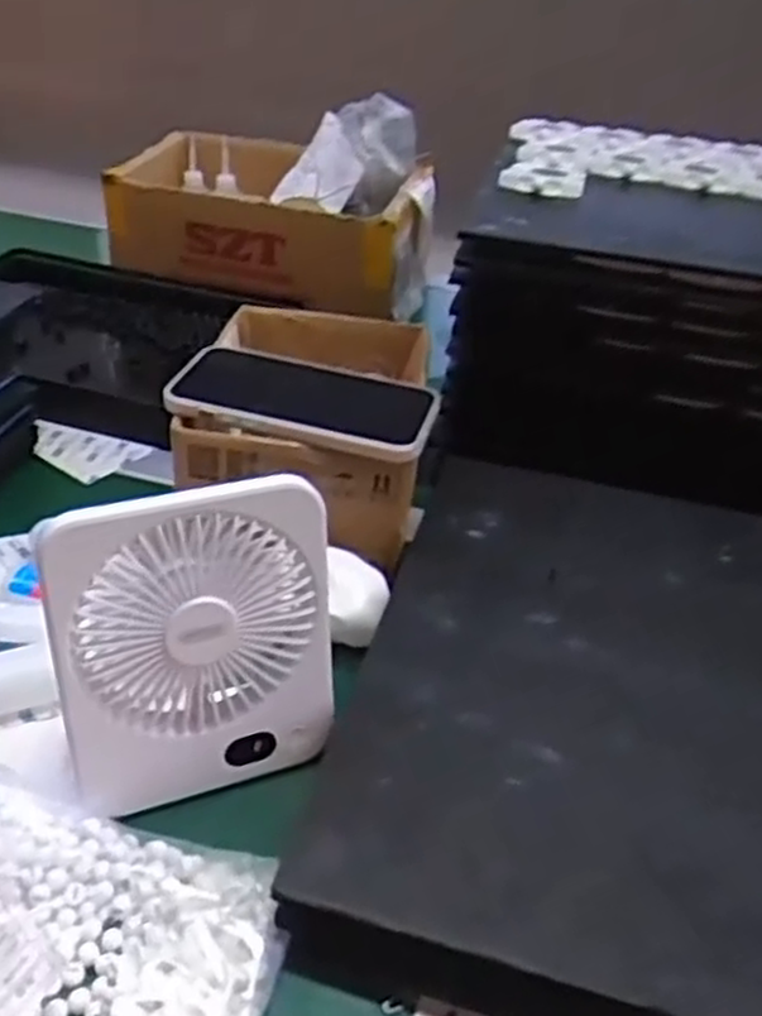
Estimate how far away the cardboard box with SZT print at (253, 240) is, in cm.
92.9
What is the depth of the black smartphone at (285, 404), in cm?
59.4
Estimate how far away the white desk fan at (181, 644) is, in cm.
44.2
